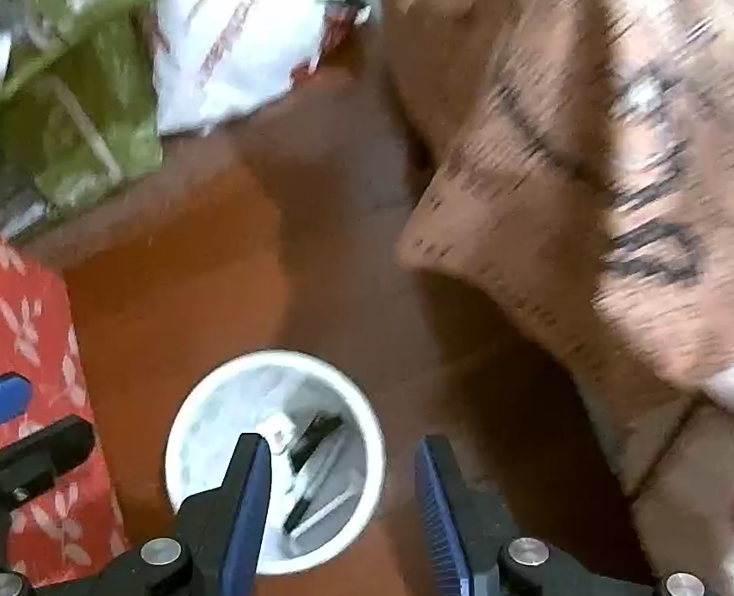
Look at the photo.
Please give distance of the surface at (472, 130) from the surface at (718, 153).
1: 12 cm 2: 18 cm
1
Depth reading at the surface at (718, 153)?
1: 11 cm 2: 7 cm 3: 4 cm 4: 18 cm
4
So how far away from us is the surface at (671, 343) in this picture?
1: 9 cm 2: 20 cm
2
Estimate the real-world distance between the surface at (237, 475) and the surface at (89, 191).
1: 36 cm 2: 78 cm
2
Distance of the surface at (237, 475) from the lens?
1: 5 cm 2: 10 cm
2
Which is the more distant of the surface at (89, 191) and the surface at (709, 227)?
1: the surface at (709, 227) 2: the surface at (89, 191)
2
Distance between the surface at (233, 217) and the surface at (709, 227) please
1: 39 cm 2: 101 cm 3: 24 cm 4: 63 cm
4
Give the depth of the surface at (233, 217) relative to the camera.
1: 72 cm 2: 218 cm 3: 41 cm 4: 125 cm
1
